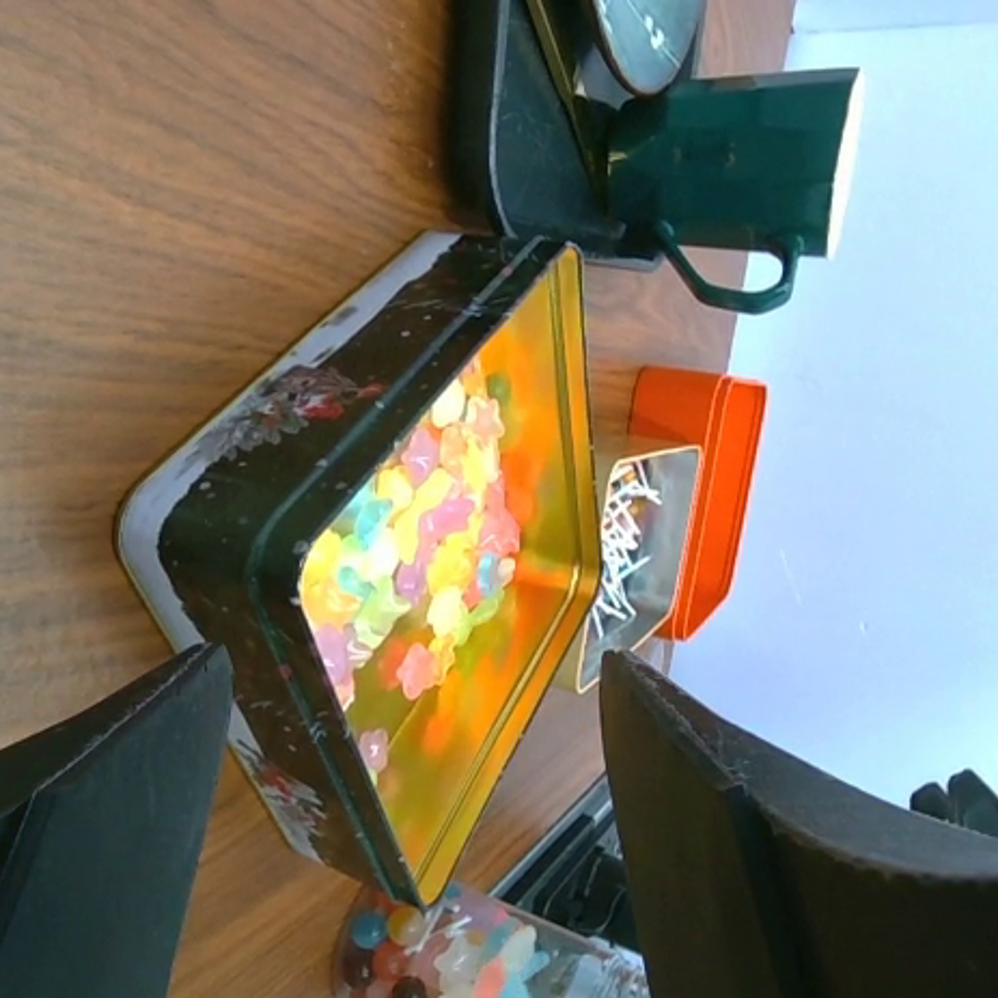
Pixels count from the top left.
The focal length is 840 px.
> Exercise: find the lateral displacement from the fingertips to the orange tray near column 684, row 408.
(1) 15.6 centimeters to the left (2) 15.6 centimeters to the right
2
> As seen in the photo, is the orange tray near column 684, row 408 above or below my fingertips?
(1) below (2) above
2
